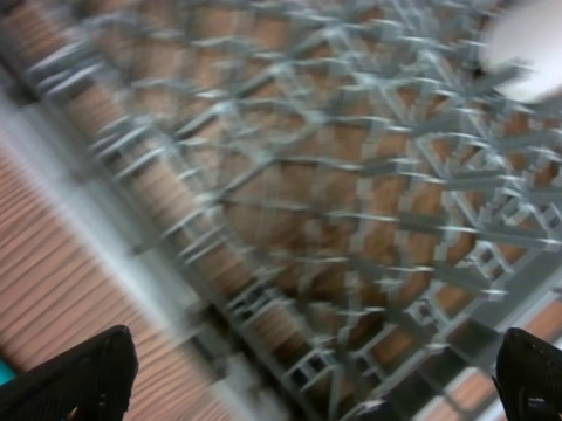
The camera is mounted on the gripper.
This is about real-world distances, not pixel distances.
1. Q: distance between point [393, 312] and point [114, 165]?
0.236 metres.
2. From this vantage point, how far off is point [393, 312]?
0.285 metres.
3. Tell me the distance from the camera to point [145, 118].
0.292 metres.
